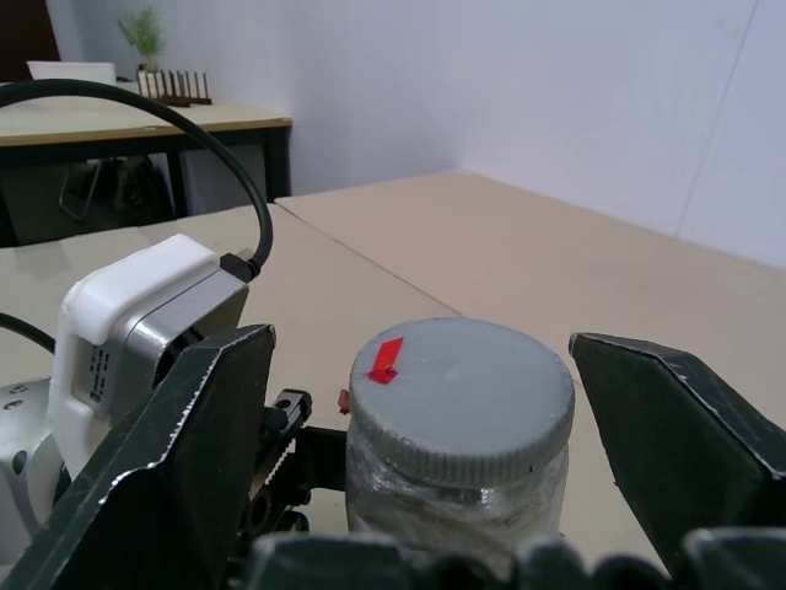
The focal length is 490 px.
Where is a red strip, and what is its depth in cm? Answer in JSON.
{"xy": [383, 371], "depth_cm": 9.7}
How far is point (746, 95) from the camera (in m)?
0.56
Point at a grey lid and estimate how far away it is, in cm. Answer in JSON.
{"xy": [473, 412], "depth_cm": 8.7}
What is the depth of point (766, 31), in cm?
53.1
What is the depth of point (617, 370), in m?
0.09
